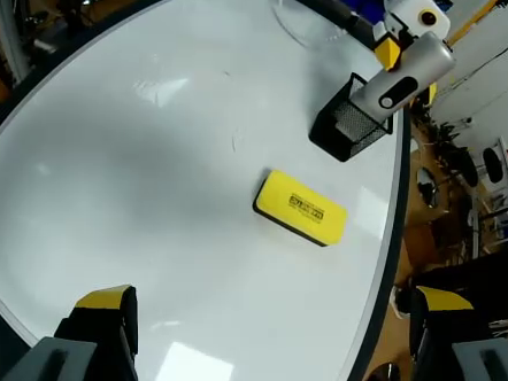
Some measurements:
Tell me how wide the yellow eraser is.
Approximately 5.4 centimetres

